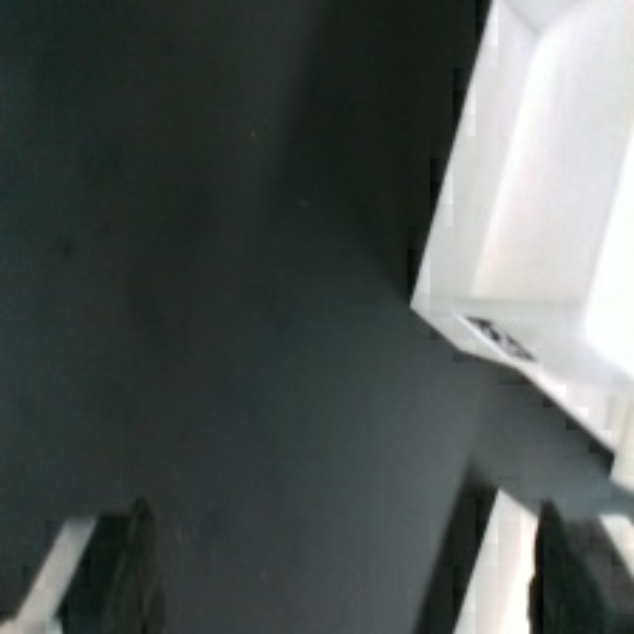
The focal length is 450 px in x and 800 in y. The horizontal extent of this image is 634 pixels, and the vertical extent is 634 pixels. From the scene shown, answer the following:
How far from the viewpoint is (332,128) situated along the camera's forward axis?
20.7 centimetres

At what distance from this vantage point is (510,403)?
0.224 meters

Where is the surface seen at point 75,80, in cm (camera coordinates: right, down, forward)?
(-10.4, -5.5, 18.9)

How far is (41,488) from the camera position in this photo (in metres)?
0.189

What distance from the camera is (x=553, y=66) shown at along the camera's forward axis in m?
0.204

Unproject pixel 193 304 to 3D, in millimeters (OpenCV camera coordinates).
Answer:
(-57, -2, 198)

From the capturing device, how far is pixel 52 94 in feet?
0.614

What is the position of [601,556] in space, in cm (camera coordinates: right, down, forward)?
(4.5, 2.2, 7.2)

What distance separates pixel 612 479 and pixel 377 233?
14.6 cm

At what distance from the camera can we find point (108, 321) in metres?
0.193

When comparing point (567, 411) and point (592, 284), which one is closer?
point (592, 284)

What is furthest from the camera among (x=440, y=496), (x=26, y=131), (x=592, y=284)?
(x=440, y=496)

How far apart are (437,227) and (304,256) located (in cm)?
6.5

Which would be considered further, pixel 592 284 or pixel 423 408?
pixel 423 408

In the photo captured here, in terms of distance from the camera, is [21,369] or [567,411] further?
[567,411]

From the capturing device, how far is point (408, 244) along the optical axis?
0.214 meters

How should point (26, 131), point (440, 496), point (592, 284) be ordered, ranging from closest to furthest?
point (592, 284)
point (26, 131)
point (440, 496)

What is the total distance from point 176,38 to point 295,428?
0.111 m

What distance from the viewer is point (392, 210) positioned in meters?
0.213

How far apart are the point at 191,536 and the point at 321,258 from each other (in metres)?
0.091

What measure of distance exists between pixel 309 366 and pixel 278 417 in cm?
1.9

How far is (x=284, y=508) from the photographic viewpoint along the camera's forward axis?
20.7 cm

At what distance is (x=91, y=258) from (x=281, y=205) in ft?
0.268
